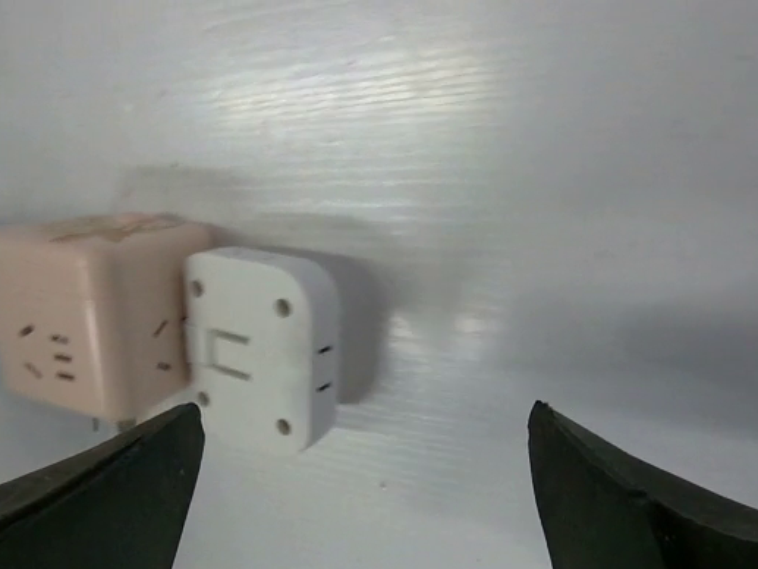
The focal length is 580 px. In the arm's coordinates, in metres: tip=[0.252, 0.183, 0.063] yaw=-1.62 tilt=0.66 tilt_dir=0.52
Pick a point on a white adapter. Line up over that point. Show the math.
White adapter: pixel (261, 329)
Going straight down, the gripper lands at: (431, 355)
Gap right in the picture ~ -0.044 m
Gap up in the picture ~ 0.014 m
Picture right, in the arm's axes = (cos(yaw), sin(yaw)) = (cos(-1.62), sin(-1.62)) = (-0.049, -0.999)
Picture up, in the arm's axes = (-sin(yaw), cos(yaw)) = (0.999, -0.049)
Move = gap right * picture right + gap up * picture up = -0.044 * (-0.049, -0.999) + 0.014 * (0.999, -0.049) = (0.016, 0.043) m
Goal = tip + move = (0.252, 0.183) + (0.016, 0.043) = (0.268, 0.226) m
Length of the move = sqrt(0.016**2 + 0.043**2) = 0.046 m
Lined up before the move (within 0.02 m)? 0.046 >= 0.02, so no
